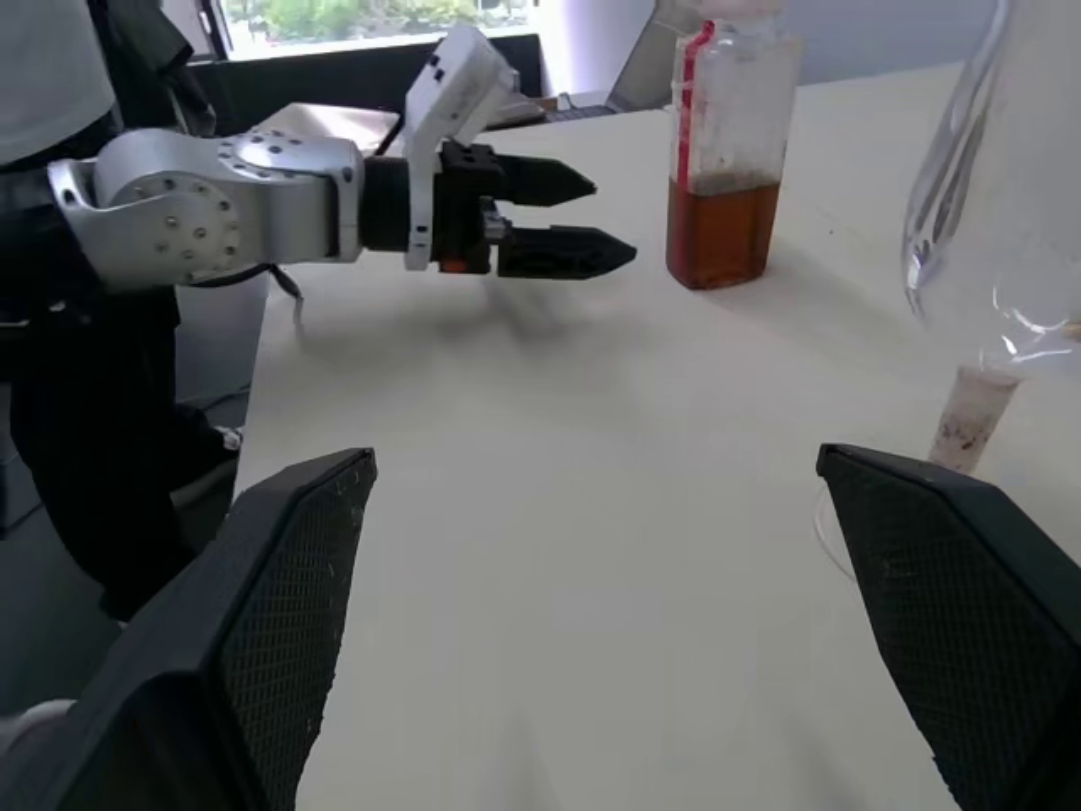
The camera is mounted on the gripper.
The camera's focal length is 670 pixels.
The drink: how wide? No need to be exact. Around 61 millimetres
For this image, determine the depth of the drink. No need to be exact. Around 383 millimetres
